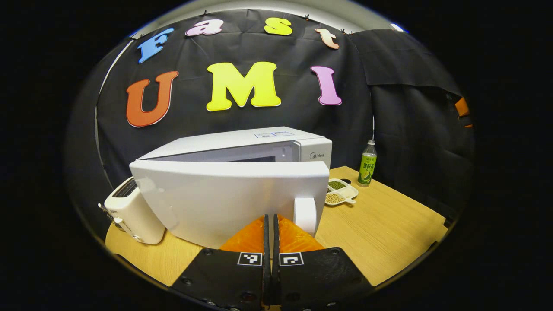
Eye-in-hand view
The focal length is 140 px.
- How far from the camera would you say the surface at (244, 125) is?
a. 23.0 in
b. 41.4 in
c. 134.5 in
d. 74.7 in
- a
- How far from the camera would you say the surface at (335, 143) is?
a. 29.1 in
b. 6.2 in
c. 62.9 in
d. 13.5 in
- a
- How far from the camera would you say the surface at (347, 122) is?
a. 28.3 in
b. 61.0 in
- a
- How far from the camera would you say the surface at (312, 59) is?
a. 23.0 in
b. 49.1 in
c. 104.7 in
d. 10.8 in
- a
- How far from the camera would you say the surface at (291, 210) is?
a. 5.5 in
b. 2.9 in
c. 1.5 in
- a
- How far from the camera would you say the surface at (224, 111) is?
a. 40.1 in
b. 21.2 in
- b
